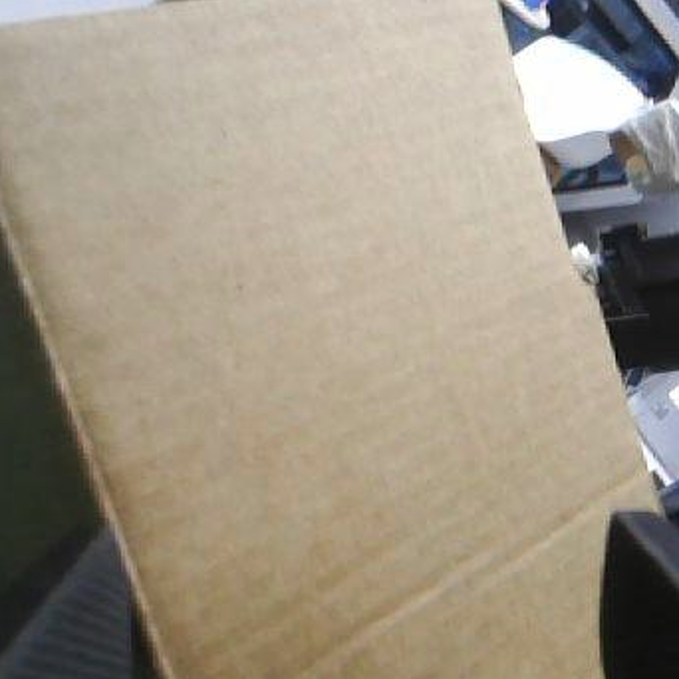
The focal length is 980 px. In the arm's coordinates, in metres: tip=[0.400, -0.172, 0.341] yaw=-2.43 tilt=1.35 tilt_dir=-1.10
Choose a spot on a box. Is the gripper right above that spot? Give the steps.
Box: pixel (211, 276)
Going straight down, the gripper lands at: (275, 645)
Error right in the picture ≈ -0.031 m
Error up in the picture ≈ 0.033 m
Picture right, in the arm's axes = (cos(yaw), sin(yaw)) = (cos(-2.43), sin(-2.43)) = (-0.757, -0.653)
Picture up, in the arm's axes = (-sin(yaw), cos(yaw)) = (0.653, -0.757)
Move = error right × picture right + error up × picture up = -0.031 × (-0.757, -0.653) + 0.033 × (0.653, -0.757) = (0.045, -0.005) m
Target = tip + move = (0.400, -0.172) + (0.045, -0.005) = (0.445, -0.177) m
Distance to move = √(0.045² + (-0.005)²) = 0.045 m
Lined up (within 0.02 m)? 0.045 ≥ 0.02, so no
